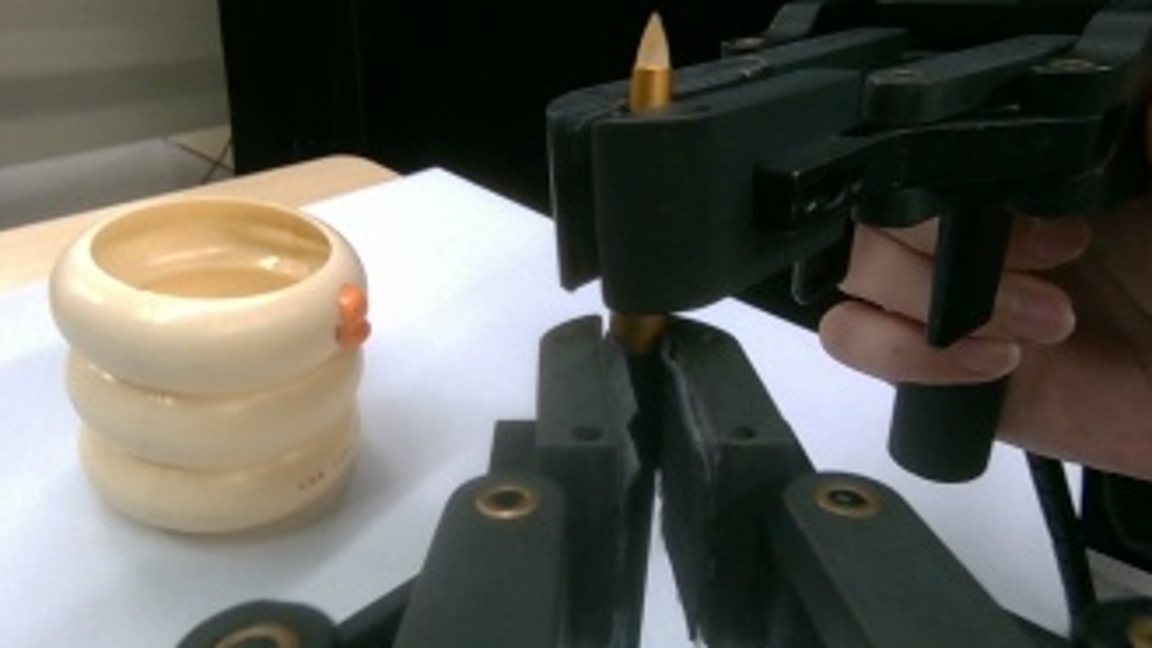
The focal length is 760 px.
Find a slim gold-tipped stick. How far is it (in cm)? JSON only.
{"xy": [635, 327], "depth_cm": 9.3}
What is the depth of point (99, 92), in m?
1.517
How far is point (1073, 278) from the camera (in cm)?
18.9
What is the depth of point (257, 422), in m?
0.257
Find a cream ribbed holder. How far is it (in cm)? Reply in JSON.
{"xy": [197, 446], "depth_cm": 25.4}
